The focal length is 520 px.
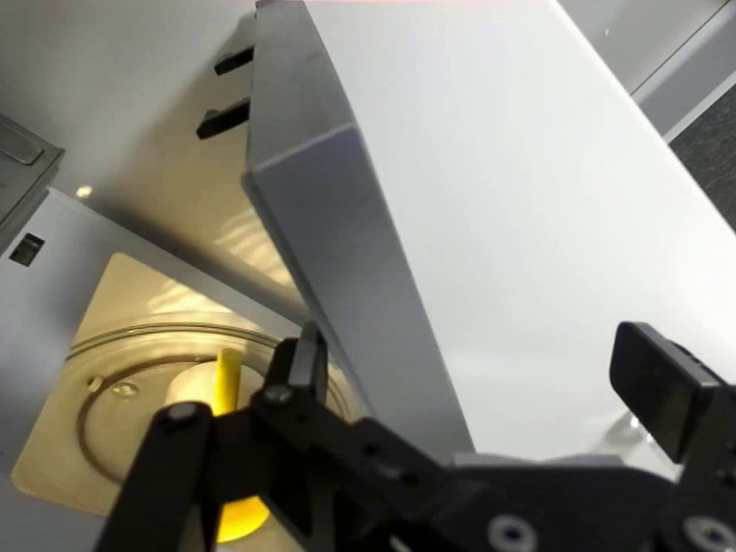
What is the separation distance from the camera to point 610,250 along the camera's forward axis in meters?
0.465

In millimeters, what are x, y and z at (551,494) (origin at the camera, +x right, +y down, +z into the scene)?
(29, 34, 83)

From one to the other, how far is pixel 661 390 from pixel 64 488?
483mm

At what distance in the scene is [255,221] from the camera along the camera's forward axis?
1.280ft

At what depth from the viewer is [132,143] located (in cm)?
34.3

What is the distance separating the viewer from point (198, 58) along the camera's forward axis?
1.053 feet

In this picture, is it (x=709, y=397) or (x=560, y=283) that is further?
(x=560, y=283)

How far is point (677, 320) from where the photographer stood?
0.533 m

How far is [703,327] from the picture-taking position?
1.788 ft

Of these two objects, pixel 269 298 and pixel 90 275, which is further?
pixel 269 298

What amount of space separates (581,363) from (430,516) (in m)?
0.520

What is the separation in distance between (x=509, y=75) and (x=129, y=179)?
0.269 meters

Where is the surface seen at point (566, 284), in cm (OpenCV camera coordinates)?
(18.1, 0.8, 48.0)

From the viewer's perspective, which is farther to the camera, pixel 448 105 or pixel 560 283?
pixel 560 283

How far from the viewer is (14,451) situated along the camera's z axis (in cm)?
20.9

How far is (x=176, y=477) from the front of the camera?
88 millimetres

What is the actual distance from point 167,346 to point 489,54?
0.305m
